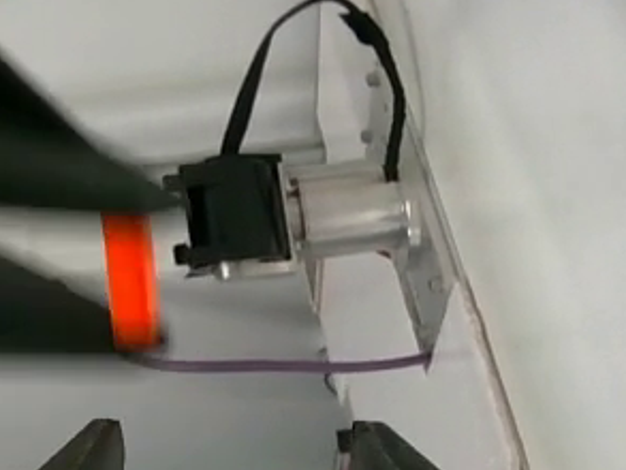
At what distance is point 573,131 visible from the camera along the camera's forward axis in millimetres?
340

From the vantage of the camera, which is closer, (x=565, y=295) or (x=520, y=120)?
(x=565, y=295)

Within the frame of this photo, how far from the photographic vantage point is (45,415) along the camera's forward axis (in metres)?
1.31

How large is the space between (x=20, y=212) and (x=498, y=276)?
338mm

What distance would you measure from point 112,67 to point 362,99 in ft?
1.12

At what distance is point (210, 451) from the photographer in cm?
145.4

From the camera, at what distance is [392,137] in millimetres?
556

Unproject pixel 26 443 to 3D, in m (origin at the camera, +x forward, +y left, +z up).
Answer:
(1.358, 0.482, -0.350)

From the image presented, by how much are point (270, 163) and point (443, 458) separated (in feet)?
0.79

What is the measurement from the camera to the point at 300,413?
1.42m

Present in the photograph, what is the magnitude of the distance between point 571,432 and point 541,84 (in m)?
0.15

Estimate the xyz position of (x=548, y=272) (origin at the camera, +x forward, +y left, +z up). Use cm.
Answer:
(38.1, -10.4, -1.7)

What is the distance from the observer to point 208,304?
123.5 cm

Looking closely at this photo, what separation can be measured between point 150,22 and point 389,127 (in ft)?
1.26

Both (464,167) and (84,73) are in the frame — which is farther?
(84,73)

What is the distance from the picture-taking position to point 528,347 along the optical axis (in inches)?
16.43

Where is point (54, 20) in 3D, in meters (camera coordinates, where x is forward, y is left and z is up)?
(0.848, 0.261, 0.215)

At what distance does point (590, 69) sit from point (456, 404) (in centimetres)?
27.8

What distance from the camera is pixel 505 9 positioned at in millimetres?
394

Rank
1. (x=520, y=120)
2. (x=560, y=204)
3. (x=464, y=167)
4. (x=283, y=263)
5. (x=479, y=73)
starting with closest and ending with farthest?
(x=560, y=204)
(x=520, y=120)
(x=479, y=73)
(x=464, y=167)
(x=283, y=263)

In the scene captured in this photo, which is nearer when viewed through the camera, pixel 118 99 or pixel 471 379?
pixel 471 379

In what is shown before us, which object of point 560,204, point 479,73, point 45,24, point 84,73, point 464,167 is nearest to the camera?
point 560,204

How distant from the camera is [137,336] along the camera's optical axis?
162mm
